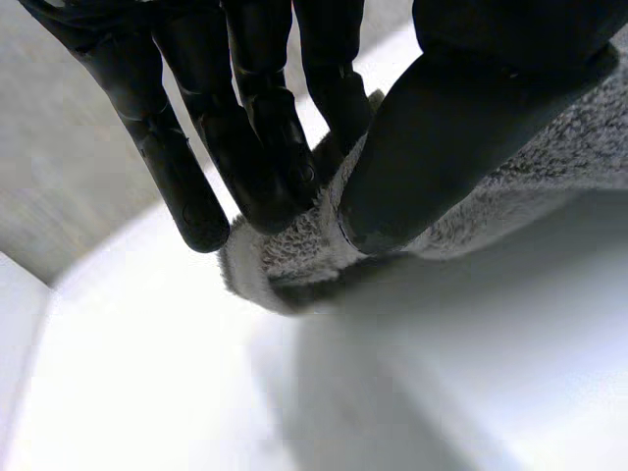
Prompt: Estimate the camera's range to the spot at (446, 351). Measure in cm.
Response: 24.0 centimeters.

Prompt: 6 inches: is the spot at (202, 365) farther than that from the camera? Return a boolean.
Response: True

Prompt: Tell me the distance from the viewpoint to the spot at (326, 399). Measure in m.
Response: 0.258 meters.

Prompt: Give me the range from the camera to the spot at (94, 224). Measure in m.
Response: 0.683 meters.

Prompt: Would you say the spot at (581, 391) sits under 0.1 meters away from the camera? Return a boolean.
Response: False

